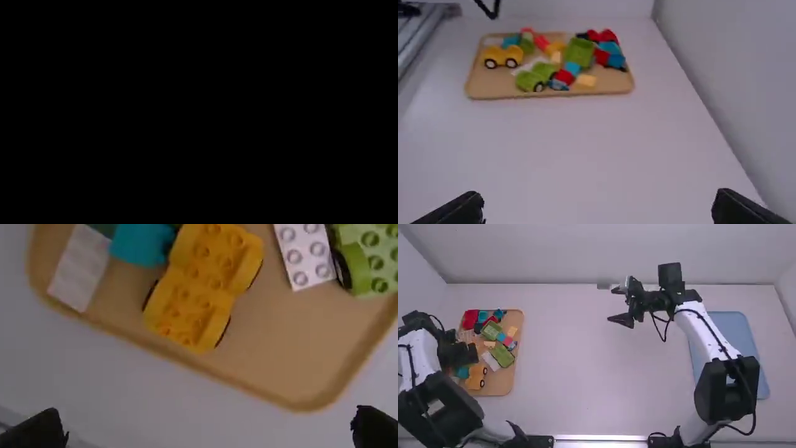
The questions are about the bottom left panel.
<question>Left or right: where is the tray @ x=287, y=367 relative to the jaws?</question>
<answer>right</answer>
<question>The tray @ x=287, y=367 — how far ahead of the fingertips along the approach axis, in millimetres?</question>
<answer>about 134 mm</answer>
